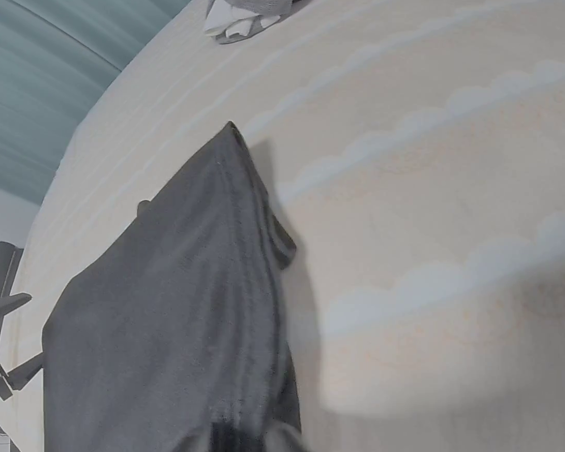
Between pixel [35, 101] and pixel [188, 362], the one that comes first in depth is pixel [188, 362].
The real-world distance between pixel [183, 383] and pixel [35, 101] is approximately 207.4 centimetres.
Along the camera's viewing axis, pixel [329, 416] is 8.6 centimetres out.
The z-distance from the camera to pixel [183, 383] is 12.4 centimetres.
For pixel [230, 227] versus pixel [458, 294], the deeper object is pixel [230, 227].
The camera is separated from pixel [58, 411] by 17.8 centimetres.
